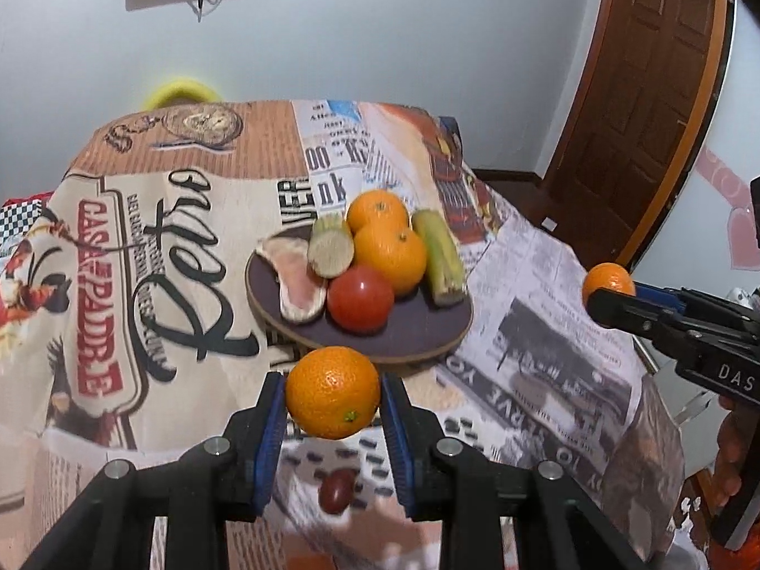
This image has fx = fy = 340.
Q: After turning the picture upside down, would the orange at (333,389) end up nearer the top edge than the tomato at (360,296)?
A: Yes
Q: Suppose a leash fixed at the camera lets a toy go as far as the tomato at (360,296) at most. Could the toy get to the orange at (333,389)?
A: Yes
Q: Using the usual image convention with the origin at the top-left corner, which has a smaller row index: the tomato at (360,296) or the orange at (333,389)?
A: The tomato
